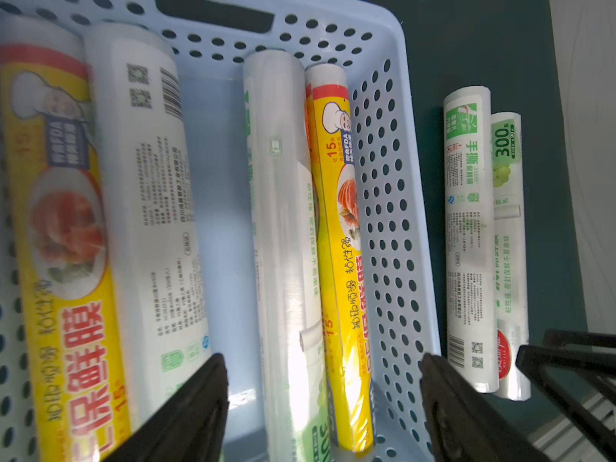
From where the picture was taken, the surface at x=542, y=200 is about 376 millimetres away.
The distance from the surface at x=380, y=382 to the surface at x=35, y=221 is 271 millimetres.
From where the picture was taken, the surface at x=71, y=440 is about 149 millimetres away.
In terms of distance to the camera, between the surface at x=261, y=18 and the surface at x=222, y=62 the larger belongs to the surface at x=222, y=62.
The camera sees the surface at x=111, y=124 at a depth of 155 millimetres.
